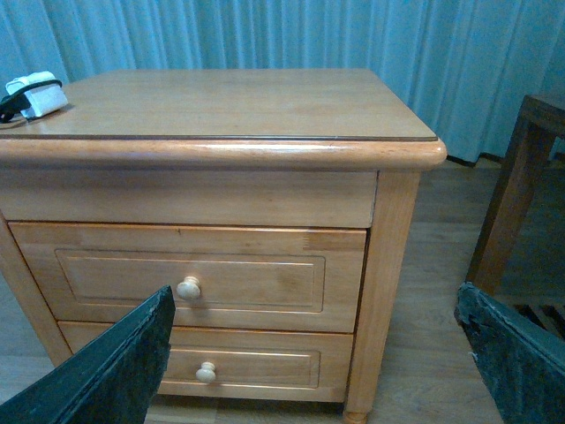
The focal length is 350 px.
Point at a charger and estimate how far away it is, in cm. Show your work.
Location: (36, 95)
Opposite edges: (22, 76), (36, 119)
Size in pixels = √((36 - 22)² + (119 - 76)²) = 45 px
True size ≈ 4.0 cm
Distance from the camera = focal length · true size / size in pixels = 350 · 4.0 / 45 = 31.1 cm
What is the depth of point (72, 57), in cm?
109.9
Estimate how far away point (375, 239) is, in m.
0.34
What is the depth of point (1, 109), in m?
0.32
